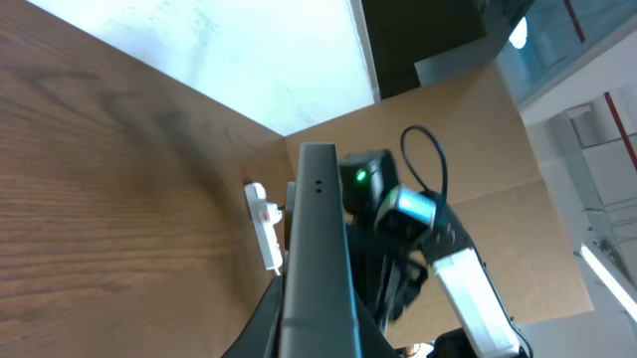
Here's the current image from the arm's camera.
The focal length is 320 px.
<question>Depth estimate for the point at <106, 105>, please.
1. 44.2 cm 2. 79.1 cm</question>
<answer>1</answer>
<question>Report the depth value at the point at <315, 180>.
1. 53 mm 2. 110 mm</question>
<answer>2</answer>
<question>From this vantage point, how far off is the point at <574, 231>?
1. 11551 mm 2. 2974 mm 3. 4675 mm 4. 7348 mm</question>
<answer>2</answer>
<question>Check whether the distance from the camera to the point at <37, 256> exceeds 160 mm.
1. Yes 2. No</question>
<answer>1</answer>
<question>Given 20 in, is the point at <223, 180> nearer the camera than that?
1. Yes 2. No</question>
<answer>2</answer>
